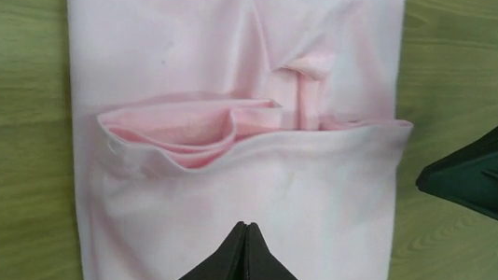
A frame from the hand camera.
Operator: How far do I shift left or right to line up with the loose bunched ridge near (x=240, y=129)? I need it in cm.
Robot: Something like 0.7 centimeters left.
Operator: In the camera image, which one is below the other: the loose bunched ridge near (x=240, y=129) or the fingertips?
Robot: The fingertips appear below the loose bunched ridge near (x=240, y=129) in the camera image.
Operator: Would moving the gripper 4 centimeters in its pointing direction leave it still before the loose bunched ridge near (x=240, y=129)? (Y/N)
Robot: Y
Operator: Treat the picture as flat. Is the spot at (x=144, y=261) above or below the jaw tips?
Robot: In the picture, the spot at (x=144, y=261) is below the jaw tips.
